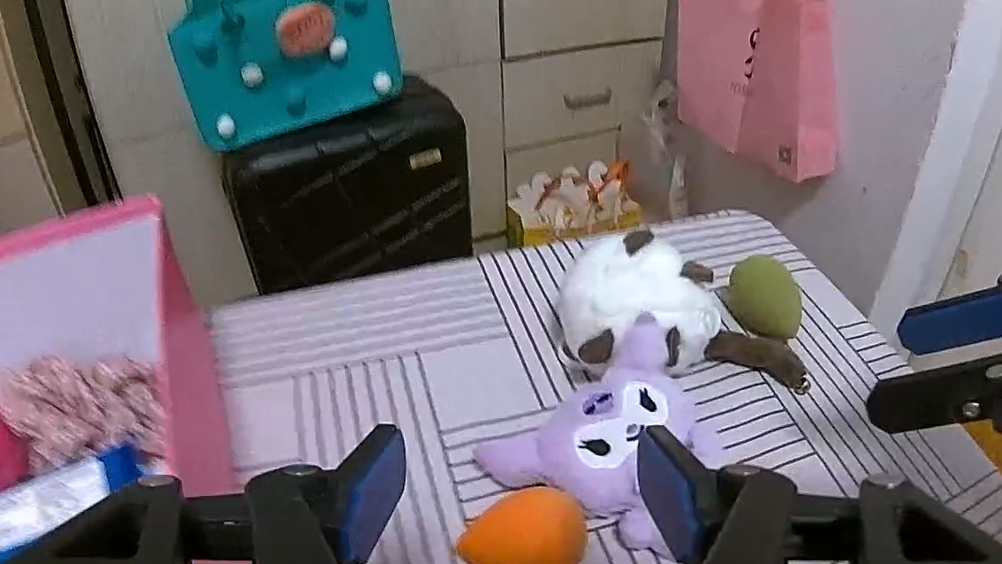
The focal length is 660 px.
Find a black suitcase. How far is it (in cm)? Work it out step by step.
Position in the image: (370, 192)
Opposite edges: (230, 205), (466, 160)
Apparent size = √((466 − 230)² + (205 − 160)²) = 240 px
Physical size ≈ 35.1 cm
Depth = focal length × physical size / apparent size = 660 × 35.1 / 240 = 96.5 cm
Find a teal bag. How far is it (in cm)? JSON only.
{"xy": [282, 48], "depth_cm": 77.9}
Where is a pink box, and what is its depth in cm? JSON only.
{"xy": [95, 284], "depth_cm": 30.9}
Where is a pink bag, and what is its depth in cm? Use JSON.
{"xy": [753, 28], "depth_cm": 88.8}
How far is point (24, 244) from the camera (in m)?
0.28
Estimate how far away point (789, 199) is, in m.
1.00
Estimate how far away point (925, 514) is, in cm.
7.7
